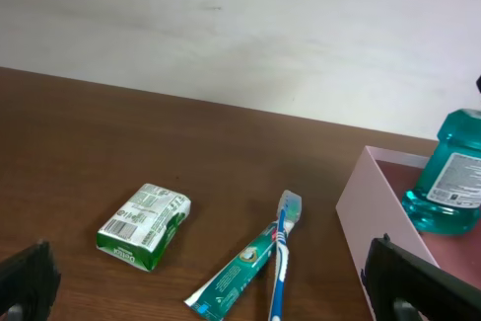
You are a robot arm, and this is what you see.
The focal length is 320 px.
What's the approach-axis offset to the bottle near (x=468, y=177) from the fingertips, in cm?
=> 19.3 centimetres.
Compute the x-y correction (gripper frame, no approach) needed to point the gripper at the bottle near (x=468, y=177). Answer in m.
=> Right by 0.250 metres, down by 0.093 metres.
